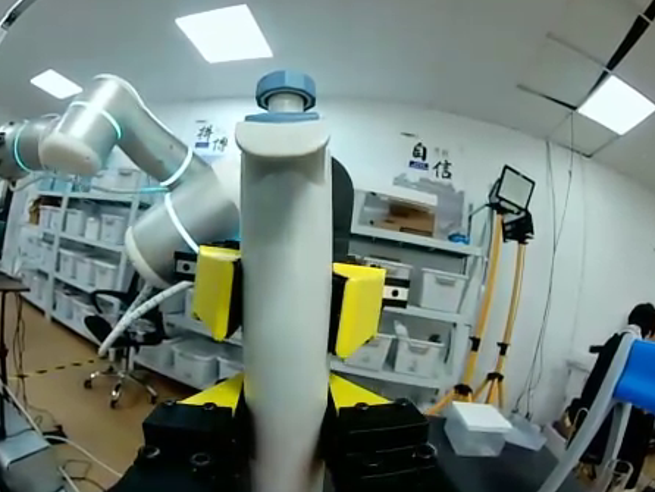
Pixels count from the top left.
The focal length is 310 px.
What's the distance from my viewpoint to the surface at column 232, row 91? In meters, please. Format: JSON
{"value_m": 2.691}
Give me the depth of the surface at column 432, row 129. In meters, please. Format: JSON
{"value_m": 2.437}
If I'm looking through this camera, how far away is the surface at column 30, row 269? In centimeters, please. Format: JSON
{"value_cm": 243.1}
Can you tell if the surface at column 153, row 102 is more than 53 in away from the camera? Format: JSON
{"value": true}
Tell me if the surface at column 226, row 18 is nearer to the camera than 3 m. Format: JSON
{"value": true}
